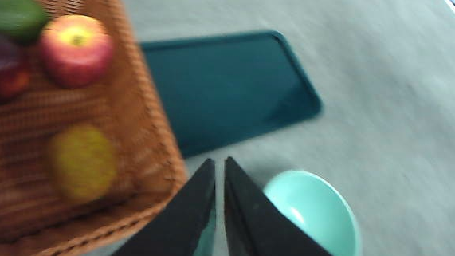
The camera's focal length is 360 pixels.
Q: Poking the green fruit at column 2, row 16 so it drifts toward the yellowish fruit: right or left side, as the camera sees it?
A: left
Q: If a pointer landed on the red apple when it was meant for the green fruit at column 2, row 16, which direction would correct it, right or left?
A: left
